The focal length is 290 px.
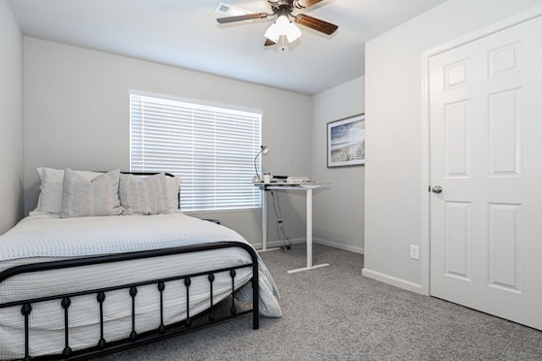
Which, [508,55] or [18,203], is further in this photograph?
[18,203]

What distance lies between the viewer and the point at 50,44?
2879 millimetres

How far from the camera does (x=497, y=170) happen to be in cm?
205

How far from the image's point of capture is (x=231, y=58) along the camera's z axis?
332 cm

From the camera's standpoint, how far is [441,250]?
7.78 feet

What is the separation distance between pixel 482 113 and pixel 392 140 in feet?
2.44

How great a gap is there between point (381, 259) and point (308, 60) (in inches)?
91.6

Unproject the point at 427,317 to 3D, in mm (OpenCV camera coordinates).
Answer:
(1082, 952, 2031)

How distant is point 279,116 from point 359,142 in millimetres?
1253

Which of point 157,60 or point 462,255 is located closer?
point 462,255

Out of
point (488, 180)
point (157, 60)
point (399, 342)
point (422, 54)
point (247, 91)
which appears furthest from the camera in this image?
point (247, 91)

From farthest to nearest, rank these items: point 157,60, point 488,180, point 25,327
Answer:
point 157,60
point 488,180
point 25,327

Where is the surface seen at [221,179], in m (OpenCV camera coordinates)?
(-0.68, -0.02, 3.94)

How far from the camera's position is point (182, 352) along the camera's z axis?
5.17 ft

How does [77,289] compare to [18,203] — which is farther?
[18,203]

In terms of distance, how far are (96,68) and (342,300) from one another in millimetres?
3388

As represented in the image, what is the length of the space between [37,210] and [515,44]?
12.7 ft

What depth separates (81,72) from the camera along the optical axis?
302 centimetres

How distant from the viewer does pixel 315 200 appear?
4672 mm

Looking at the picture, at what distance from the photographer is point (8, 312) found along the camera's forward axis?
119 cm

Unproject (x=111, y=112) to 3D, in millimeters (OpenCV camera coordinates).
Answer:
(-1780, -765, 3182)

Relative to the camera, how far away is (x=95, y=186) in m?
2.48

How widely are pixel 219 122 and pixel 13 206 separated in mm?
2352
